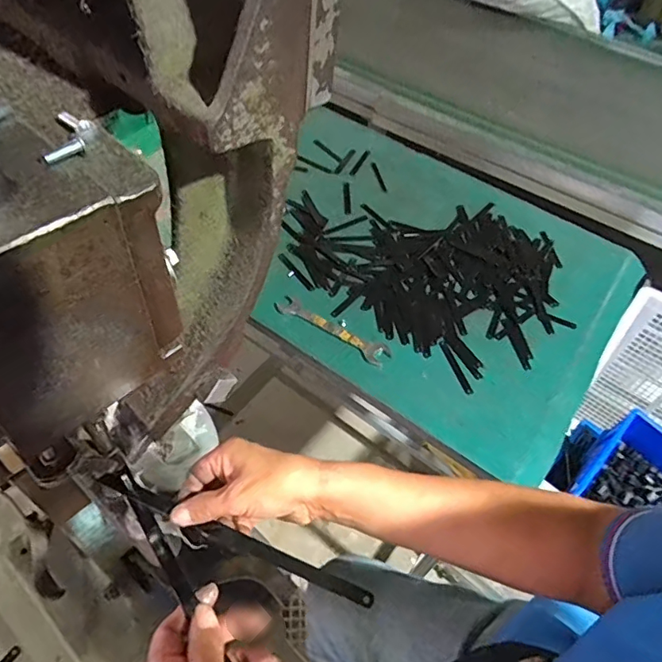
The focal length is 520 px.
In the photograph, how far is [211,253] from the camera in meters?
0.305

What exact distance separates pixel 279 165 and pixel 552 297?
2.600 feet

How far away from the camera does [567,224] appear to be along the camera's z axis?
1188 mm

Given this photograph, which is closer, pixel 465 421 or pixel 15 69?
pixel 15 69

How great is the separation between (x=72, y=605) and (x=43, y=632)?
18.3 centimetres

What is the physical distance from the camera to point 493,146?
121.4 cm

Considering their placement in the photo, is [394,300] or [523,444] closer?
[523,444]

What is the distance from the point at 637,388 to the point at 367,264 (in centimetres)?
100.8

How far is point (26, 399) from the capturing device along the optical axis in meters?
0.229

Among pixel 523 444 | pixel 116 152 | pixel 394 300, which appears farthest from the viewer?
pixel 394 300

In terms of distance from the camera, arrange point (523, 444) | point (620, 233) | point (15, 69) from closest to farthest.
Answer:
point (15, 69), point (523, 444), point (620, 233)

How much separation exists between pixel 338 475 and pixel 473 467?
0.383 meters

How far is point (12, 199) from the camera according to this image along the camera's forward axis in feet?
0.640

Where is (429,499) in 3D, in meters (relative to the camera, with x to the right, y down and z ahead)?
(0.077, 0.132, 0.403)

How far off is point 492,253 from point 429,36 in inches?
40.29

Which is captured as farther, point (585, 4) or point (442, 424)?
point (585, 4)

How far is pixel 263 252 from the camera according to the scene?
0.290 metres

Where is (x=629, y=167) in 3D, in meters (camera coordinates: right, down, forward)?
(0.689, -0.377, 1.182)

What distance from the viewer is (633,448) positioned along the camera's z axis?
1287mm

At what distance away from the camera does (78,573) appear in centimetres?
122.0

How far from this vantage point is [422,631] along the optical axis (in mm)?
602

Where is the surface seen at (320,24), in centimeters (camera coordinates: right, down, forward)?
(-0.4, -13.0, 21.9)

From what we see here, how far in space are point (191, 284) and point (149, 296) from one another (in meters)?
0.063
